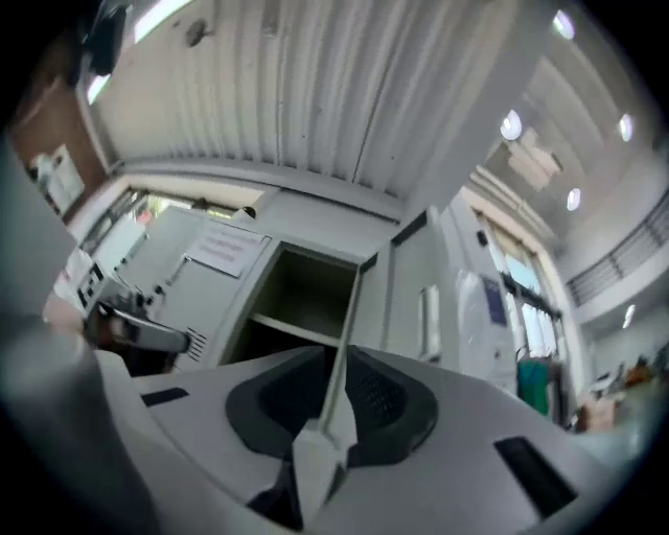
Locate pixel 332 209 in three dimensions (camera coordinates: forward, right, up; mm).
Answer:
(1275, -24, 485)

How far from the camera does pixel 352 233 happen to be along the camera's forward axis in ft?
3.785

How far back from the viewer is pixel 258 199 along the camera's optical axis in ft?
3.885

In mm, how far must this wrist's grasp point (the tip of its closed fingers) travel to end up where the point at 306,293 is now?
552

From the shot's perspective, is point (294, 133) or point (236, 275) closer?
point (236, 275)

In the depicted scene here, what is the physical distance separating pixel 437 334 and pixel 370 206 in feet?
4.179

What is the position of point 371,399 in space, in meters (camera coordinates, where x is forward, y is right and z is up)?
(0.078, 0.022, -0.080)

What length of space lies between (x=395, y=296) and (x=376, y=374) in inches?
8.20

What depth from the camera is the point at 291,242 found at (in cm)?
45.3

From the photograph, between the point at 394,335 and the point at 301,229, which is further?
the point at 301,229

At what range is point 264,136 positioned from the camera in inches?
43.60

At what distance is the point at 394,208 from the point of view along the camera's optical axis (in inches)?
48.49

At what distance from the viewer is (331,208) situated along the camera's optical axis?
1.281 metres

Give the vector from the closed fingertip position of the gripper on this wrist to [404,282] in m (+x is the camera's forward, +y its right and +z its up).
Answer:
(0.150, 0.123, 0.027)

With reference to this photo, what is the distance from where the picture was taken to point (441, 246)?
200mm

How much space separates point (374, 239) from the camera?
1.157m

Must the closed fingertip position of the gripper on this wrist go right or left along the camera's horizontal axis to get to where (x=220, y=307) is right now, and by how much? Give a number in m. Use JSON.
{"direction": "left", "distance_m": 0.270}

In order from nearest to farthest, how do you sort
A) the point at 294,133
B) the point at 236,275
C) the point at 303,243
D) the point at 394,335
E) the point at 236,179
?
1. the point at 394,335
2. the point at 236,275
3. the point at 303,243
4. the point at 294,133
5. the point at 236,179

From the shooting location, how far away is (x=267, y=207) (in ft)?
3.855

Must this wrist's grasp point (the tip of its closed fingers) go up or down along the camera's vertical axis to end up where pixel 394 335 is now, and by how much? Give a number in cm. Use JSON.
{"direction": "down", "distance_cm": 5.2}

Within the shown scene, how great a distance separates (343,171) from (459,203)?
1878 millimetres

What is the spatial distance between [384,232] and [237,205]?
4.880 feet

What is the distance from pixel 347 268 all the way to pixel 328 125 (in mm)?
1204

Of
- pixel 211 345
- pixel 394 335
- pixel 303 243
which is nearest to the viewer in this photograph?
pixel 394 335

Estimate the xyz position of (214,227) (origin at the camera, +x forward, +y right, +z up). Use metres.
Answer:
(0.441, -0.401, 0.133)

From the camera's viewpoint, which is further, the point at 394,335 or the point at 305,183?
the point at 305,183

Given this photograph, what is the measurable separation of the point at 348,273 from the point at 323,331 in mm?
259
